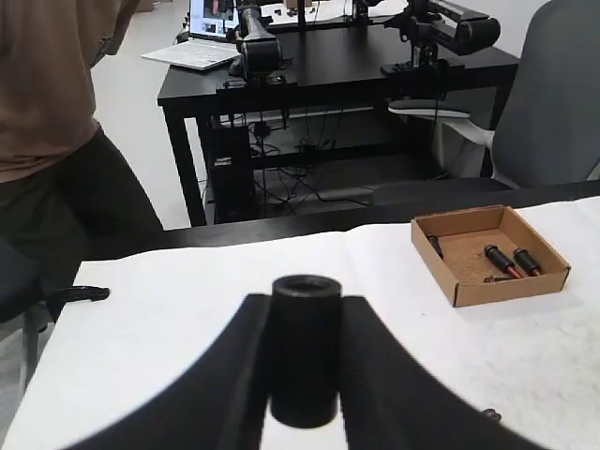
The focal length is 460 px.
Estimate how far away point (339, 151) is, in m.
2.452
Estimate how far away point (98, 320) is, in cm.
61.2
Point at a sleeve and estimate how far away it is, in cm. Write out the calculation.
Location: (307, 355)
Endpoints: (304, 275), (304, 427)
Size in pixels = 427 − 275 = 152 px
True size ≈ 3.6 cm
Distance from the camera = focal length × true size ÷ size in pixels = 460 × 3.6 ÷ 152 = 10.9 cm
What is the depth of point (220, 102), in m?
1.423
